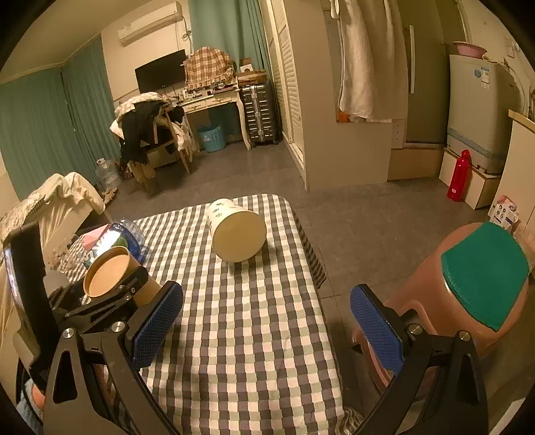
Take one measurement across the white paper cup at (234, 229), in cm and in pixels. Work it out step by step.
Real size ~ 6.9 cm
Edges: (211, 233), (265, 224)
Size in the image = sqrt((265 - 211)**2 + (233 - 224)**2) = 55 px
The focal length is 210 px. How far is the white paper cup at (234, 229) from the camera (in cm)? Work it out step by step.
Depth = focal length * real size / size in the image = 210 * 6.9 / 55 = 26.3 cm
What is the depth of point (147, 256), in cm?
30.4
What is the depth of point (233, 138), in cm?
241.4
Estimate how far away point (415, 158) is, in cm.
116.9
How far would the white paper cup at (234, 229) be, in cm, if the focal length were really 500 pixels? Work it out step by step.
Depth = focal length * real size / size in the image = 500 * 6.9 / 55 = 62.7 cm
